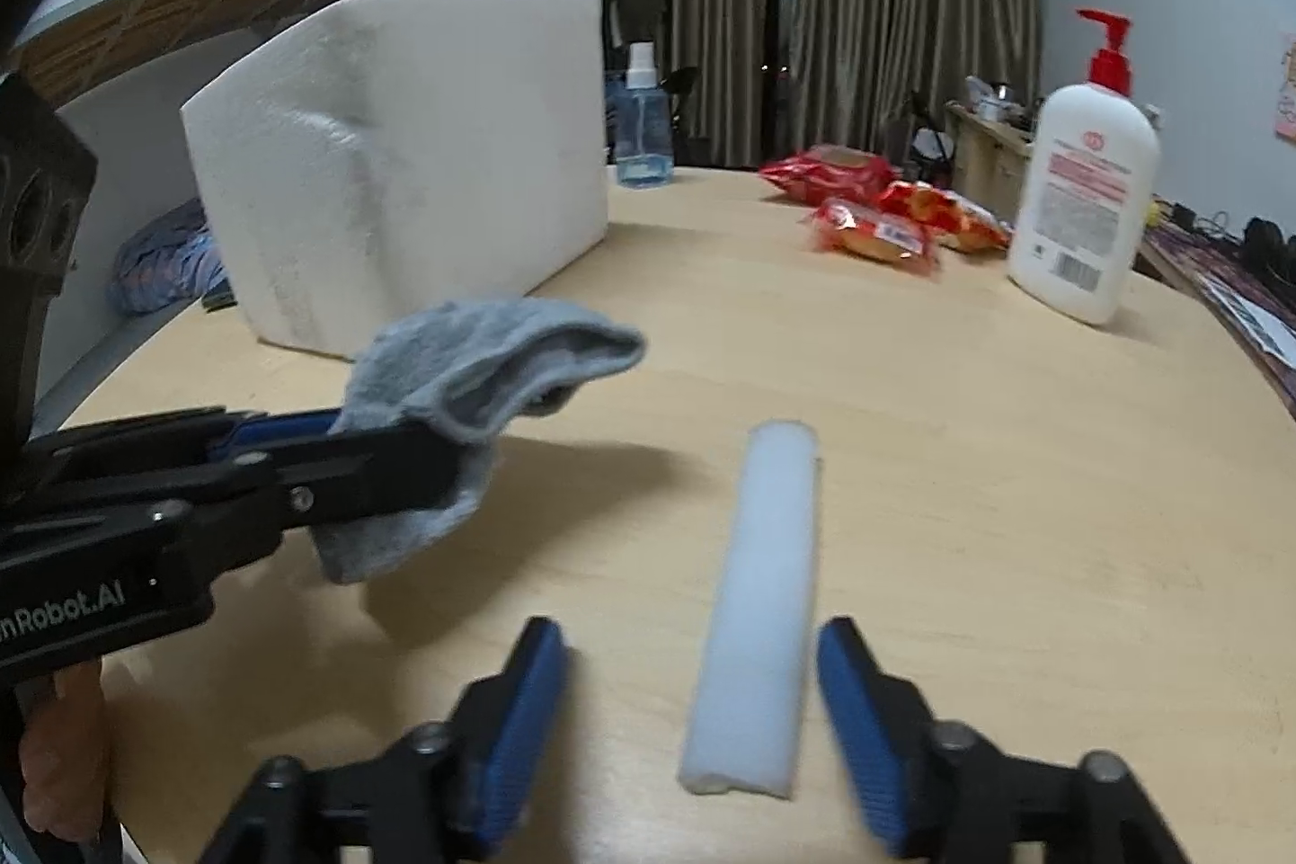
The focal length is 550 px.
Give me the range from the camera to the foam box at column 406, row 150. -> Roughly 0.154 metres.
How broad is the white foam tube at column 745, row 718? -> Roughly 0.023 metres.
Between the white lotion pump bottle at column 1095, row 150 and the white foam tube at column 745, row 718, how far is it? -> Roughly 0.323 metres.
